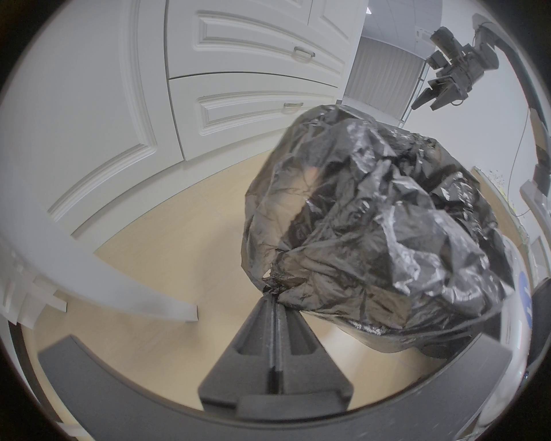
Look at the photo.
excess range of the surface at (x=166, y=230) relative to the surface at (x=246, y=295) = 50 millimeters.
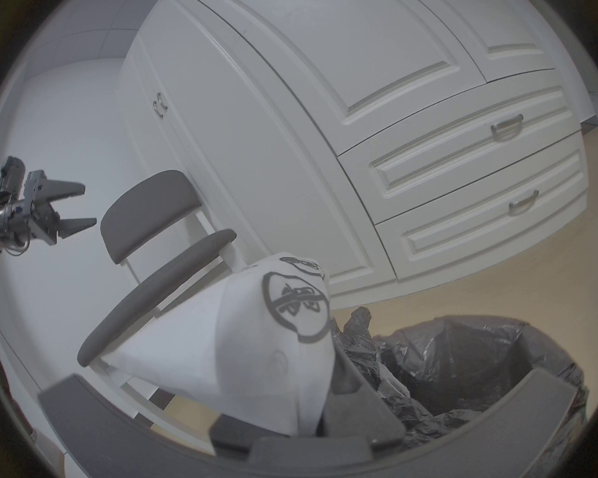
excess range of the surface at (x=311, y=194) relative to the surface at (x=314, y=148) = 57 millimeters.
